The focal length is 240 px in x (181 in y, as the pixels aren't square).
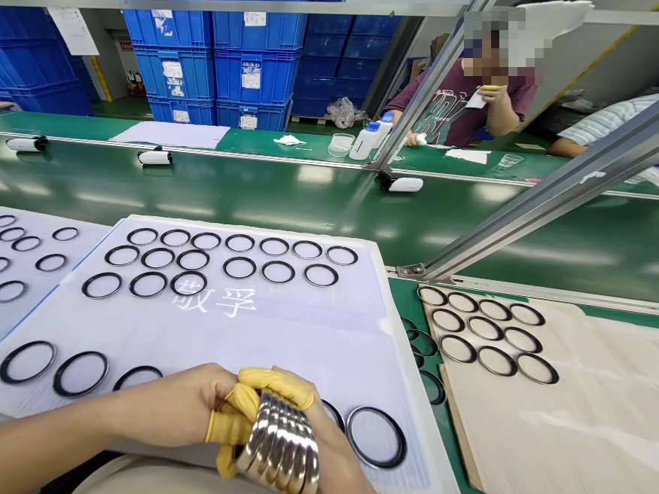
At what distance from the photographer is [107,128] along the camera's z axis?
3.081 feet

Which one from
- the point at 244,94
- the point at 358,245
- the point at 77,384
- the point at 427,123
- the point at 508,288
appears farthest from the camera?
the point at 427,123

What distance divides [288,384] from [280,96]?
1.64 m

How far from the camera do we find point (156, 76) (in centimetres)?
96.3

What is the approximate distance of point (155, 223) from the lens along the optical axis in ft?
1.26

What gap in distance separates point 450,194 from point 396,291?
1661 mm

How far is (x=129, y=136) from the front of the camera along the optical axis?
0.84 metres

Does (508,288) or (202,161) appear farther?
(202,161)

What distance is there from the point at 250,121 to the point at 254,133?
0.33 meters

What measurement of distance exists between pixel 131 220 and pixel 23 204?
154.8 centimetres

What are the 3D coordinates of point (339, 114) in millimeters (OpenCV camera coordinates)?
(131, -2509, 3469)

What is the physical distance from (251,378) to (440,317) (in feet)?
1.54

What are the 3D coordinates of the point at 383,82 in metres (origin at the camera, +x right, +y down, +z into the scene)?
(0.749, -3.206, 3.720)

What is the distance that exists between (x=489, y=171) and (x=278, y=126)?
44.29 inches

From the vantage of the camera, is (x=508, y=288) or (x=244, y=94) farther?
(x=244, y=94)

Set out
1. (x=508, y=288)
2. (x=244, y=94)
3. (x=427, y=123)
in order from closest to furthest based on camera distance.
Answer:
(x=508, y=288) < (x=244, y=94) < (x=427, y=123)

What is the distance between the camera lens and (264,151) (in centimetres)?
98.8

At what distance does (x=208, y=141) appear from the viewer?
980mm

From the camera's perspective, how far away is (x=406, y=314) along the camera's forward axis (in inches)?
22.19

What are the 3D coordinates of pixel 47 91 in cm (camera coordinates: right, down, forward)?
(-167.5, -128.4, 89.4)

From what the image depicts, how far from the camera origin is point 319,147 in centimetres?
111.7

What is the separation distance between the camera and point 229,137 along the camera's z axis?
1.02m
